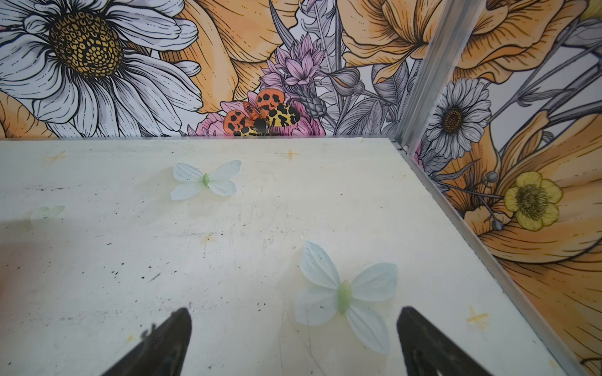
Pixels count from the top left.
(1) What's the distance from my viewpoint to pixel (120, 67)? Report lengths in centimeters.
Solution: 34 centimeters
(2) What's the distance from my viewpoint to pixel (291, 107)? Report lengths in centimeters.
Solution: 41 centimeters
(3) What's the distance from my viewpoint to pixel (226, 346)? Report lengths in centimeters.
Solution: 17 centimeters
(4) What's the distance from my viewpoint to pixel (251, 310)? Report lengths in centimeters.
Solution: 19 centimeters
